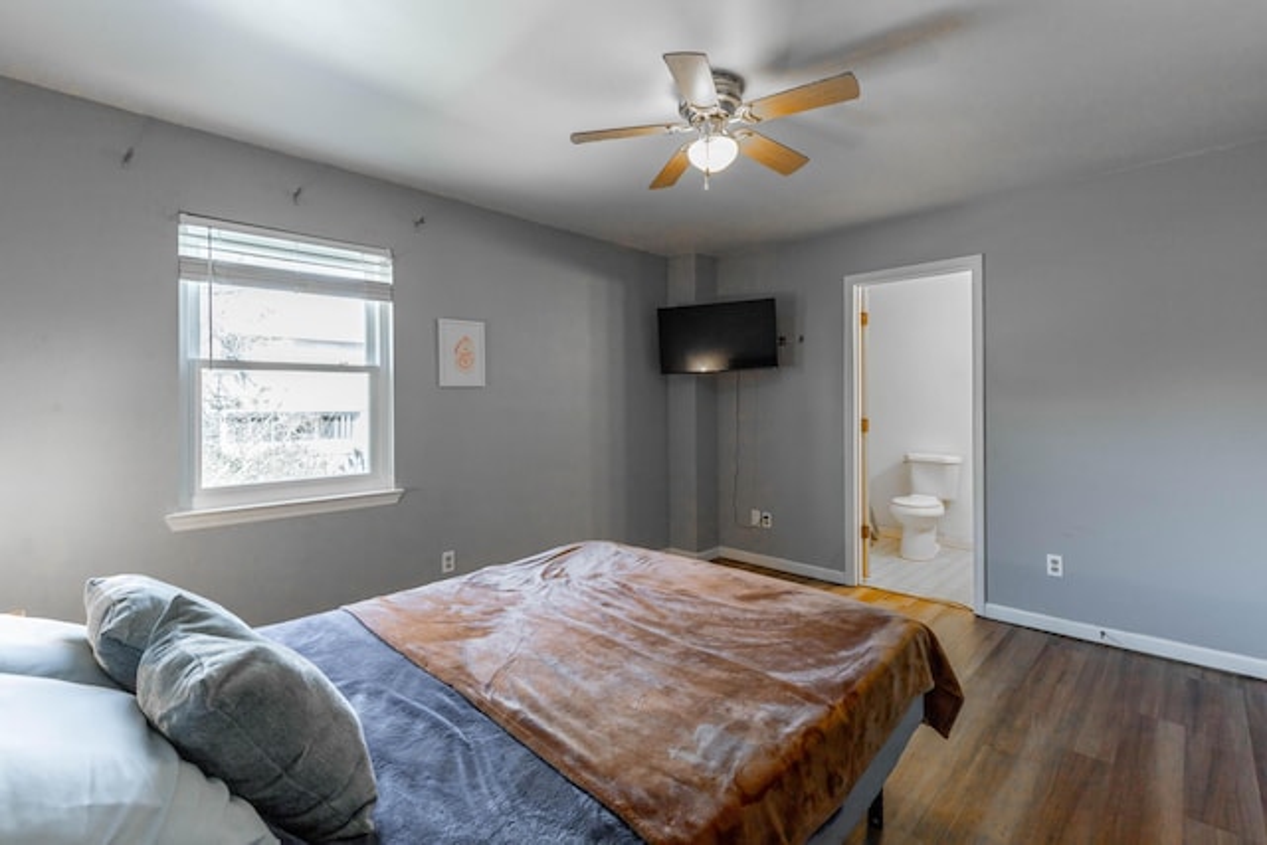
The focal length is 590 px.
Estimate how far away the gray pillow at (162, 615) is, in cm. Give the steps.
Opposite edges: (86, 635), (257, 635)
Physical span: about 30.5 cm
Span in pixels = 257 - 86 = 171 px
Distance = focal length * physical span / span in pixels = 590 * 30.5 / 171 = 105.2 cm
